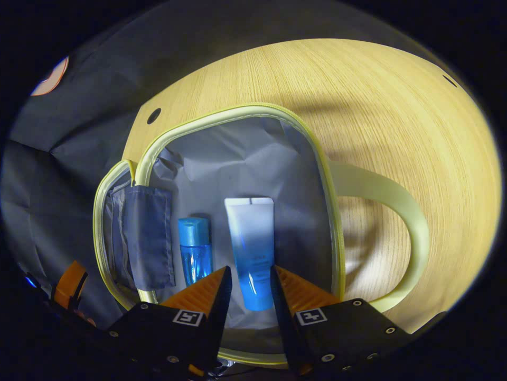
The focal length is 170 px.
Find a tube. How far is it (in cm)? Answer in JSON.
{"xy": [249, 210], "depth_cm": 14.6}
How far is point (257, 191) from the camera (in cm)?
17.2
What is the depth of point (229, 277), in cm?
13.2
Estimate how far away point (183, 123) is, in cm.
15.0
